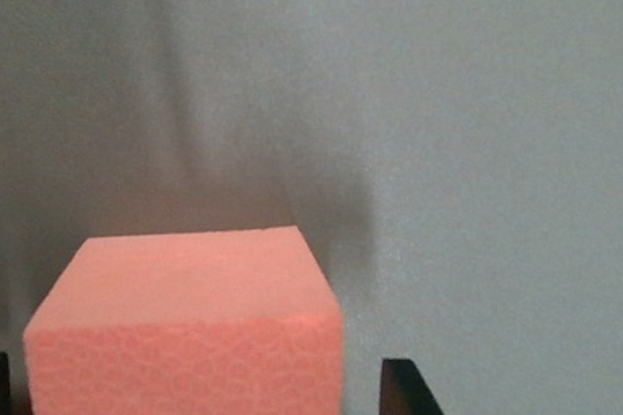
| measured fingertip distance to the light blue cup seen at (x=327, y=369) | not in view |
